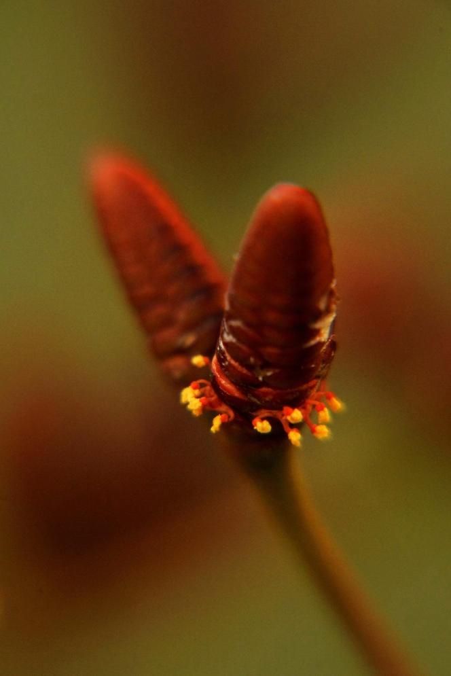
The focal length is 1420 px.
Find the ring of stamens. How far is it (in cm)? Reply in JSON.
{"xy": [260, 421], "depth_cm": 11.5}
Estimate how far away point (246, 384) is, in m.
0.112
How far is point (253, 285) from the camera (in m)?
0.101
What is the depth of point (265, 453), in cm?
12.3
